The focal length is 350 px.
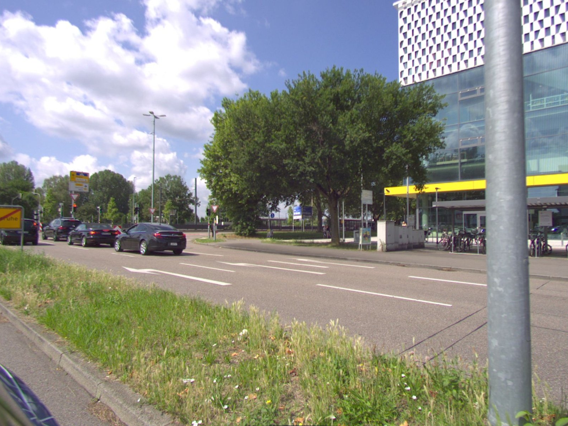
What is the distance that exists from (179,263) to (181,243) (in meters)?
2.69

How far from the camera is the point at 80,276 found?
8.20m

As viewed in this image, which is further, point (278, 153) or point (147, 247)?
point (278, 153)

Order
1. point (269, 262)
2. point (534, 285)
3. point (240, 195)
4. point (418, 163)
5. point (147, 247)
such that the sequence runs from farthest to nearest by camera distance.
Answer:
point (240, 195) → point (418, 163) → point (147, 247) → point (269, 262) → point (534, 285)

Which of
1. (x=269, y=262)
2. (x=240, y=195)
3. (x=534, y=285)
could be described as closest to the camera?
(x=534, y=285)

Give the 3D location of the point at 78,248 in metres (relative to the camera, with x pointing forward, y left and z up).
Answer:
(20.54, 11.58, -1.94)

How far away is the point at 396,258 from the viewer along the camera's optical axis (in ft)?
51.7

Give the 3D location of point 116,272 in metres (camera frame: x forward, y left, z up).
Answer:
(10.02, 4.64, -1.62)

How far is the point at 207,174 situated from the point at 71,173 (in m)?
13.1

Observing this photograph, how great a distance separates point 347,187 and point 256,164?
578cm

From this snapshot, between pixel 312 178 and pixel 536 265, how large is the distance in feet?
36.0

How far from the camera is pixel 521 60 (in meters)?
1.67

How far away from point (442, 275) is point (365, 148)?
833cm

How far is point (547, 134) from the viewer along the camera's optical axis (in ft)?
89.3

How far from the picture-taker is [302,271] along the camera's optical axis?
11465mm

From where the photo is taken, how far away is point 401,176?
755 inches

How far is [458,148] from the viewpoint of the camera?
32.0 metres

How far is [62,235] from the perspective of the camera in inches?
1018

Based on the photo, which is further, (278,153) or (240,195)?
(240,195)

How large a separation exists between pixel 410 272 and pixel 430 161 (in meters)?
9.27

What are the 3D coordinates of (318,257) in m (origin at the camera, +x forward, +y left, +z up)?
(17.01, -1.70, -2.08)

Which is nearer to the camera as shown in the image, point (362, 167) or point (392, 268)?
point (392, 268)

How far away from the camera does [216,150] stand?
1613 inches
